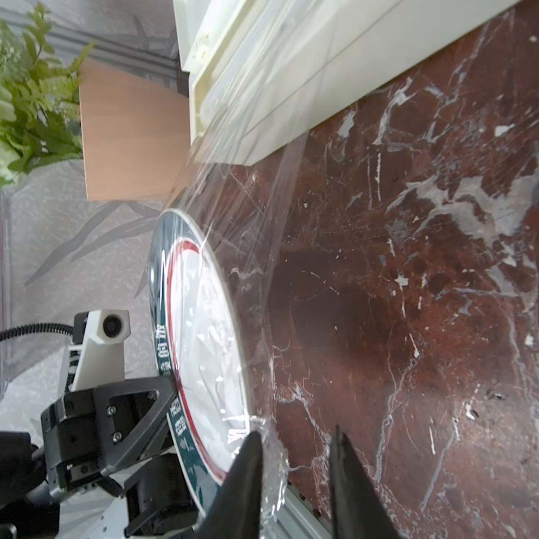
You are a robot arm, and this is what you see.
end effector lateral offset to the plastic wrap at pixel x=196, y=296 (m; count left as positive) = 0.064
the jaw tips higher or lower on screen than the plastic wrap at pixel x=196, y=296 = lower
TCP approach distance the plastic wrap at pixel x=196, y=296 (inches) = 4.2
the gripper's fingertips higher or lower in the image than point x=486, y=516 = higher
